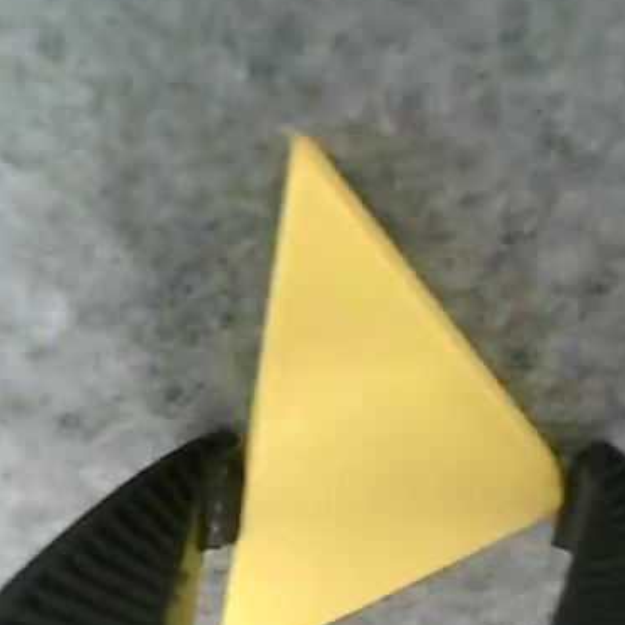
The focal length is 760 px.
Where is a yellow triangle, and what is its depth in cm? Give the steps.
Pixel: (396, 460)
Edges: (253, 402), (545, 444)
Apparent span = √((545 − 253)² + (444 − 402)²) = 295 px
Real span ≈ 4.3 cm
Depth = focal length × real span ÷ apparent span = 760 × 4.3 ÷ 295 = 11.1 cm
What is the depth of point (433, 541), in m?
0.121
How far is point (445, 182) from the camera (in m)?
0.095
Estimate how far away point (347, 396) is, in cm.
10.6
